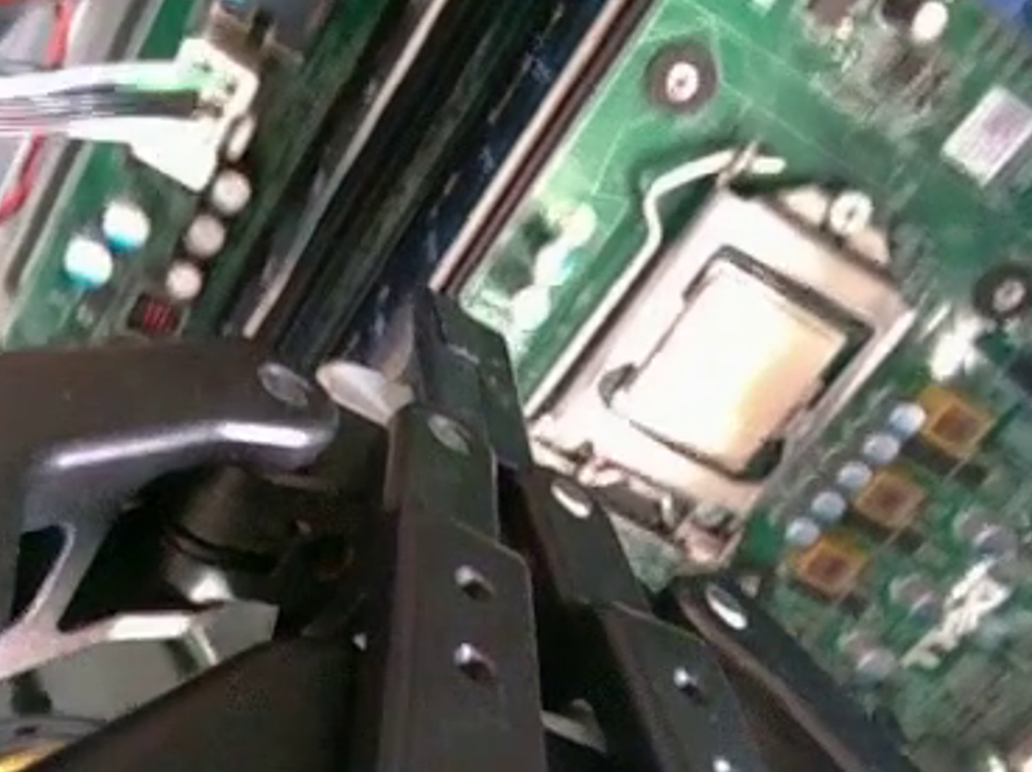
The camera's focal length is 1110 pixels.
How wide does the hand have to open to take the CPU socket @ (731, 345)? (in mm)

58 millimeters

How much distance separates the camera from the motherboard @ (837, 177)? (in mm)

191 millimeters

